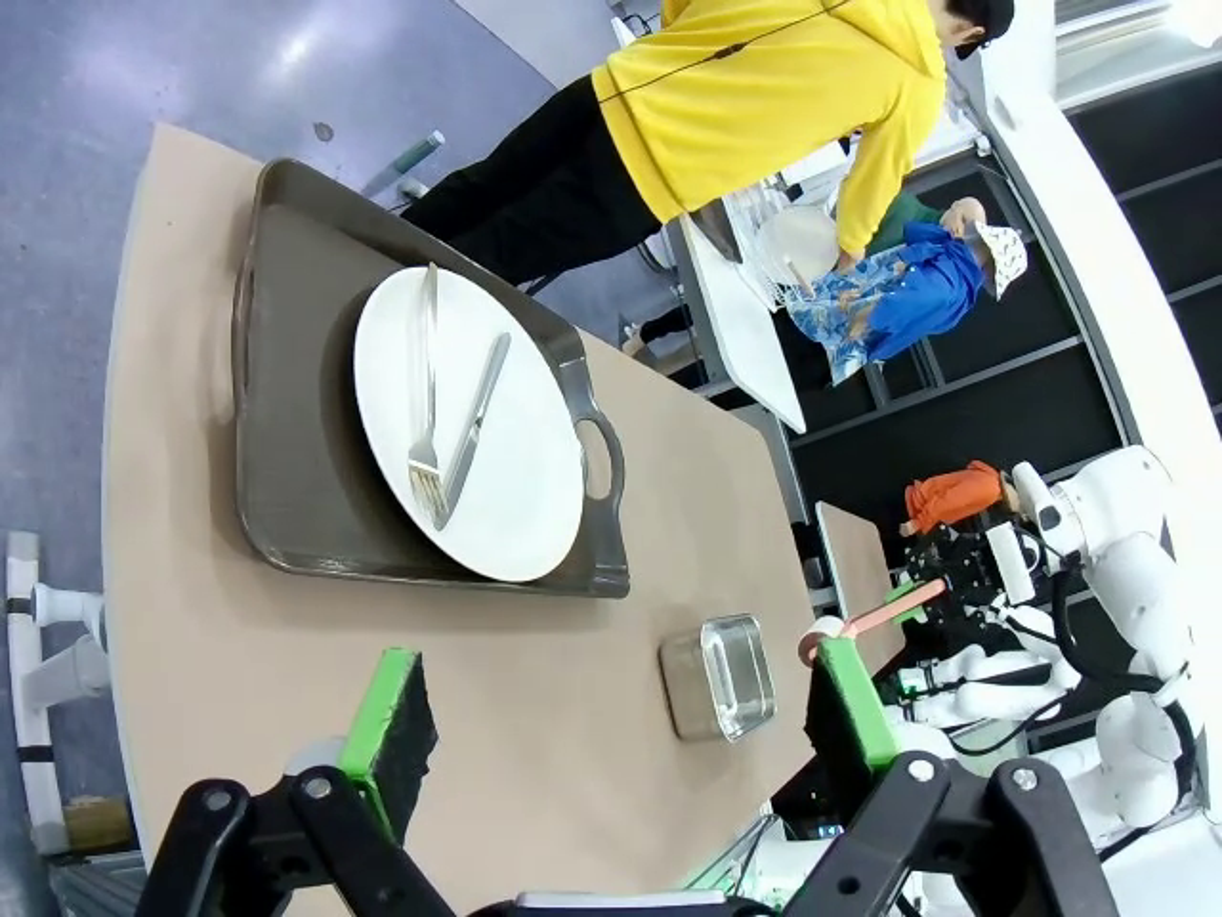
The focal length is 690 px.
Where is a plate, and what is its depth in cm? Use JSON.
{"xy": [516, 520], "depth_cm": 53.0}
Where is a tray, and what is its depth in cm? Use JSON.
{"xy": [319, 514], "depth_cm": 38.5}
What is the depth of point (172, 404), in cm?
32.0
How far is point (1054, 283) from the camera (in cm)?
365.4
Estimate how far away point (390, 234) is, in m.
0.495
